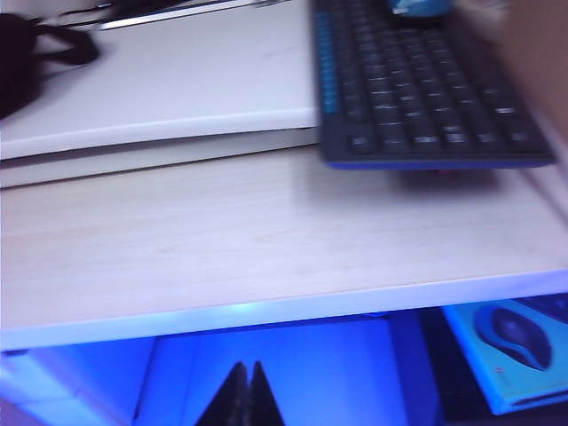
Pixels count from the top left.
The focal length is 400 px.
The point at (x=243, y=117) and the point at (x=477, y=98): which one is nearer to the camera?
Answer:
point at (x=477, y=98)
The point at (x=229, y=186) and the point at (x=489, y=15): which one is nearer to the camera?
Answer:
point at (x=229, y=186)
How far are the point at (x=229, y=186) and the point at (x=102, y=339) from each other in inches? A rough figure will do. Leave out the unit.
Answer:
6
